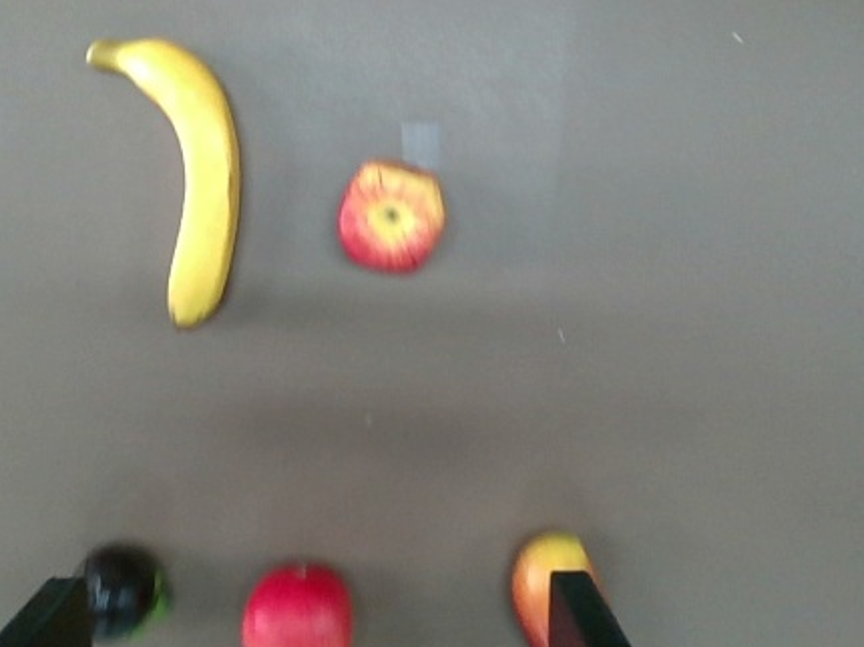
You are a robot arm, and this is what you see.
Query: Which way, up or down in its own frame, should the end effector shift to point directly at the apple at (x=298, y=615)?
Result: down
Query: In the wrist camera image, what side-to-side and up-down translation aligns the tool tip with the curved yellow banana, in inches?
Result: 4.4 inches to the left; 6.5 inches up
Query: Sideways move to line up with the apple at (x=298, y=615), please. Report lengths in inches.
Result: 1.6 inches to the left
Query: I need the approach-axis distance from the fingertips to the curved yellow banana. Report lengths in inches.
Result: 13.4 inches
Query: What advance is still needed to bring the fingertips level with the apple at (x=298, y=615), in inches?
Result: 13.3 inches
